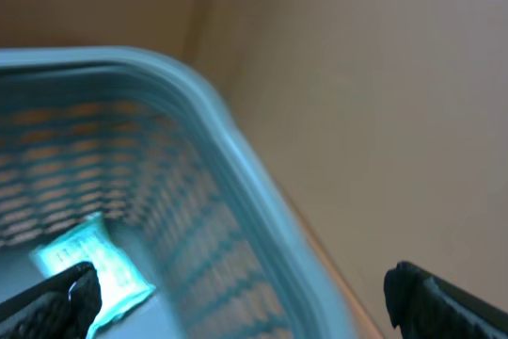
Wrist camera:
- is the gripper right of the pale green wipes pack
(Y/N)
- Y
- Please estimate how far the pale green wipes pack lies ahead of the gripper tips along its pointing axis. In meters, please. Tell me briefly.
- 0.209 m more.
